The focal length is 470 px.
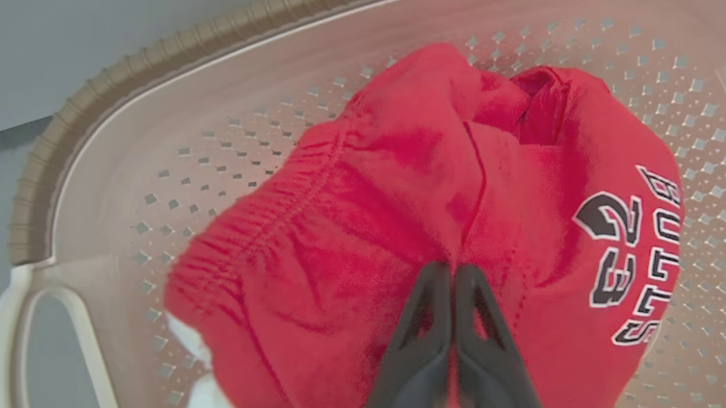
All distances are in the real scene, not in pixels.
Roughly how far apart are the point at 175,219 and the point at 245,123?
0.163ft

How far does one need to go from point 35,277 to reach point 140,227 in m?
0.042

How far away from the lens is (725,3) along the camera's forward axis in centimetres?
14.7

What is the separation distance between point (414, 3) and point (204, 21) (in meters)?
0.076

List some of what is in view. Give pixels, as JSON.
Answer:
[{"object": "red clothes", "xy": [347, 267]}]

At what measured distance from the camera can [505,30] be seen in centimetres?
19.4

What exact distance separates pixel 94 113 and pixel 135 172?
31mm

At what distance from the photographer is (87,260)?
7.64 inches

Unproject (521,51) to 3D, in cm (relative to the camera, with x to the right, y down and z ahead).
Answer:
(6.9, -6.7, 20.0)

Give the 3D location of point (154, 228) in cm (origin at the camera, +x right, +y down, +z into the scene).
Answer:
(-8.4, 1.1, 21.3)

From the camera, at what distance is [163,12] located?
193 millimetres

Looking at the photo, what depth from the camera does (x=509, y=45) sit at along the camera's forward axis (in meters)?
0.200

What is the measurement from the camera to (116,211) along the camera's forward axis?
0.204m

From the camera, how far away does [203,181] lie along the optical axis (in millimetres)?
216

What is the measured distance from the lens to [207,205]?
0.714ft
